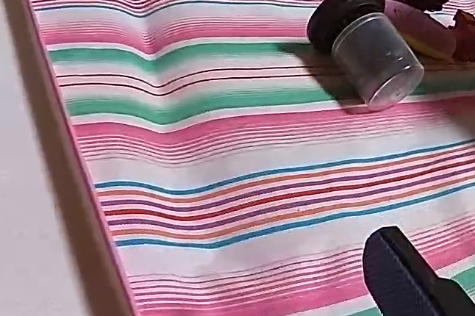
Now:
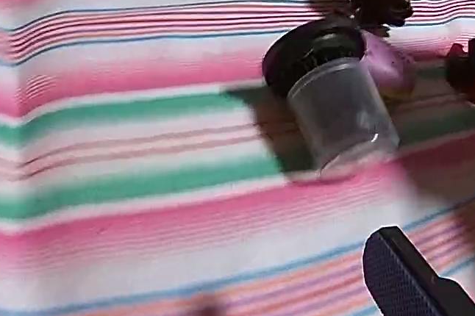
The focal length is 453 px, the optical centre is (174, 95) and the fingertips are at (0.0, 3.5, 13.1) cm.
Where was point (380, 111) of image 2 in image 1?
[407, 53]
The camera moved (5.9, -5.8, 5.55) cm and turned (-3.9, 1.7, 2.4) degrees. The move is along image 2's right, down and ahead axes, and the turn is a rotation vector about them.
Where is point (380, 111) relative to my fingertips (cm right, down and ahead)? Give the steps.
Same point in image 1: (407, 53)
Lens distortion: too large to triangulate
Depth: about 19.3 cm
Right of the camera: about 9.5 cm
Down from the camera: about 0.7 cm
Offset = (right, down, depth) - fingertips = (9.5, 0.7, 19.3) - (0.0, 3.5, 13.1) = (9.5, -2.8, 6.2) cm
Between the fingers? no
